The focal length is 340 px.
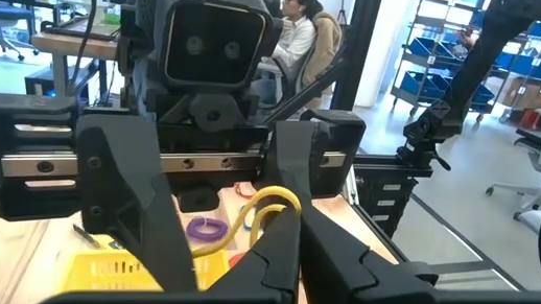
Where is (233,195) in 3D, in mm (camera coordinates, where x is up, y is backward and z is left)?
(-76, -580, 64)

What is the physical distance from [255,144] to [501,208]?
3.170 meters

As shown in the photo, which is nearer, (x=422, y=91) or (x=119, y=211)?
(x=119, y=211)

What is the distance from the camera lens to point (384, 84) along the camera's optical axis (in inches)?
178.72

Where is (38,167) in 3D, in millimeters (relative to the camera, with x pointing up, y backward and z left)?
(-7, -140, 97)

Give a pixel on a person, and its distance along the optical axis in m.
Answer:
[299, 24], 2.060 m

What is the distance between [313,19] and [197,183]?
6.830ft

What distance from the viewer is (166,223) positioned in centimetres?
11.7

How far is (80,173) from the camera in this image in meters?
0.135

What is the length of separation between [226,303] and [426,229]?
2474mm

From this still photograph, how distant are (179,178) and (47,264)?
0.314 m

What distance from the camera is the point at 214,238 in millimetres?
465

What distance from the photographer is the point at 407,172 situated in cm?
77.0

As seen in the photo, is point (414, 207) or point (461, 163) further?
point (461, 163)

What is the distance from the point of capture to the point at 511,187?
114.52 inches

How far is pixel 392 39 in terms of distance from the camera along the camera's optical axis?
3.949 metres

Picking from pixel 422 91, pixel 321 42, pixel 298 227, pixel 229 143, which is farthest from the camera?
pixel 422 91

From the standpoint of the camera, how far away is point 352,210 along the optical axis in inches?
23.72
